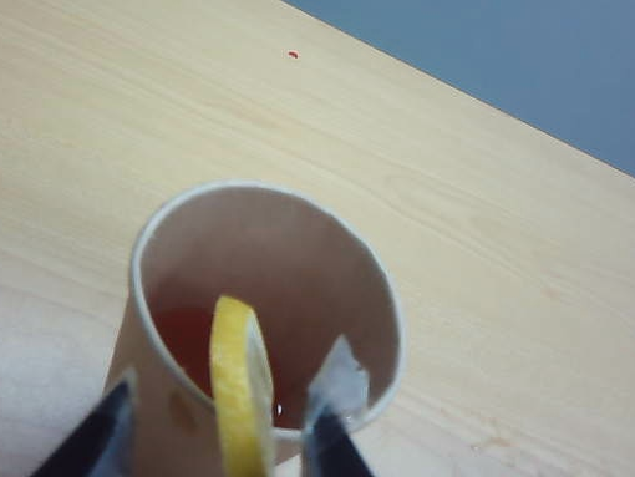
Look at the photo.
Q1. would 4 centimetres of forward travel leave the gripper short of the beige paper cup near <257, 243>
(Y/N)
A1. Y

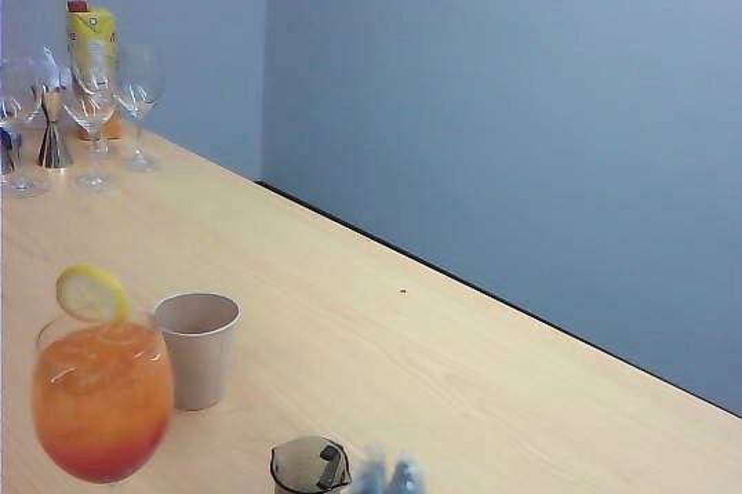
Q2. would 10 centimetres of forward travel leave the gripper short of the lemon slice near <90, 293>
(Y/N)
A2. Y

